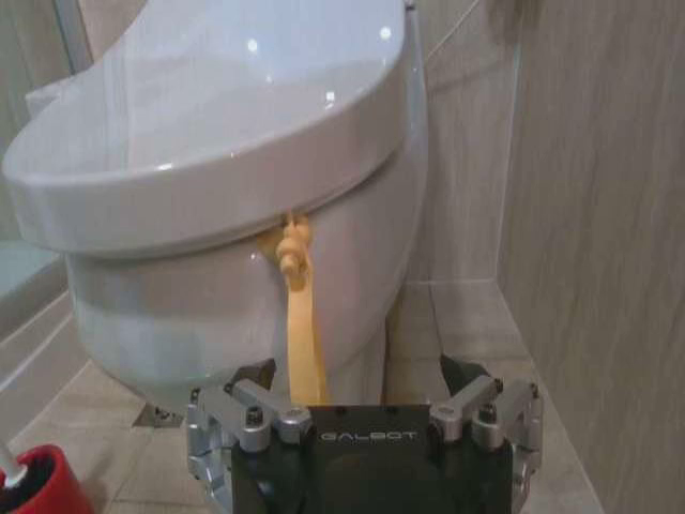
[request] Range to point x=511, y=95? A rough figure will do.
[reply] Approximately 75 cm.
[request] Distance, point x=463, y=23 to point x=477, y=181? A rough figure will do.
[reply] Approximately 26 cm.
[request] Estimate the camera's range to point x=463, y=23. A rough figure will do.
[reply] Approximately 71 cm.
[request] I'm wondering how far point x=59, y=60 is from point x=511, y=95. A rough figure will do.
[reply] Approximately 105 cm.
[request] How far away from the viewer does point x=477, y=181 sit? A rough figure will do.
[reply] Approximately 81 cm.
